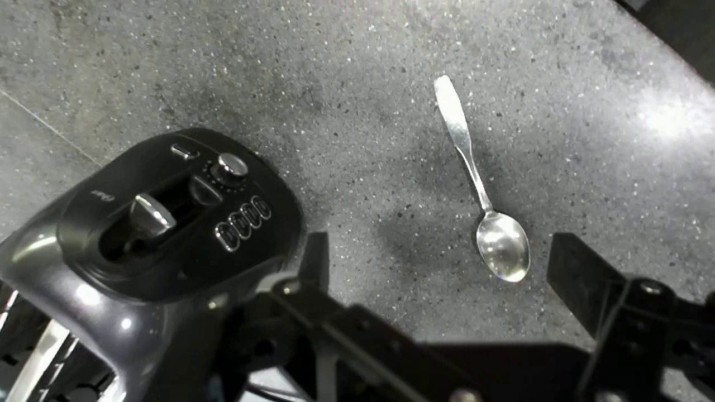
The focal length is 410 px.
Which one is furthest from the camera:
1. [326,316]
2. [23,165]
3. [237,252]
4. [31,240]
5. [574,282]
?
[23,165]

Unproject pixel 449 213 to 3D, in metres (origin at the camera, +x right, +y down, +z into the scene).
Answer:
(0.075, 0.010, 0.346)

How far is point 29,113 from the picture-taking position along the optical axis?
0.413m

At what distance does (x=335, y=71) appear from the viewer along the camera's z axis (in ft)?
1.071

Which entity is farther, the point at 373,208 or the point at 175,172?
the point at 373,208

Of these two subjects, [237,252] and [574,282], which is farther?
[237,252]

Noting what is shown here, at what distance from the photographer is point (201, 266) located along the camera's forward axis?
0.866 feet

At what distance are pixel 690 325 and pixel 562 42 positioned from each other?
22.9 centimetres

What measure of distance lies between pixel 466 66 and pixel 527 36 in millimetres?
44

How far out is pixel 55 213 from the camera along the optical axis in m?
0.239

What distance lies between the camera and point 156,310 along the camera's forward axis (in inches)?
9.43

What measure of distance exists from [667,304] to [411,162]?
23.9cm

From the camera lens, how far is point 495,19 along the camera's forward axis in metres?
0.286

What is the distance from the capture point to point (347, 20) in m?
0.311

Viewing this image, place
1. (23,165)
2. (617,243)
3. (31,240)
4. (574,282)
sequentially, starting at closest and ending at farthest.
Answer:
(574,282) < (31,240) < (617,243) < (23,165)

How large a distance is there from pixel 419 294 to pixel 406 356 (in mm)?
308

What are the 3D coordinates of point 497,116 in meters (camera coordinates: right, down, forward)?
(0.103, -0.064, 0.309)

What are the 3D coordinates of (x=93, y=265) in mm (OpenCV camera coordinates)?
(-146, 35, 225)

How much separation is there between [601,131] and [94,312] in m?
0.346

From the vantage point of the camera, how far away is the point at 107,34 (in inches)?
14.28

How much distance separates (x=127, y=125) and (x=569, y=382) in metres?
0.421

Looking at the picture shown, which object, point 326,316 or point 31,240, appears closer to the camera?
point 326,316

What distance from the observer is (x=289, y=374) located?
4.44 inches
